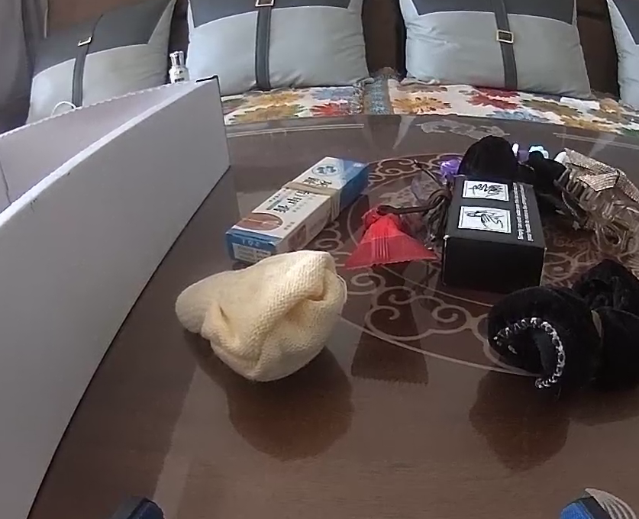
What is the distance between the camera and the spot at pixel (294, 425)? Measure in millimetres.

189

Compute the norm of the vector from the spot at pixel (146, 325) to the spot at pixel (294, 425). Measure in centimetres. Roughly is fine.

12

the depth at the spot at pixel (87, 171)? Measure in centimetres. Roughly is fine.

23

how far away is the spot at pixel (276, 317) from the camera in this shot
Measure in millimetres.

182

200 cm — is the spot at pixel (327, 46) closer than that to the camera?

Yes.

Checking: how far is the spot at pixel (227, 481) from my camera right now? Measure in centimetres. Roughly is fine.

17

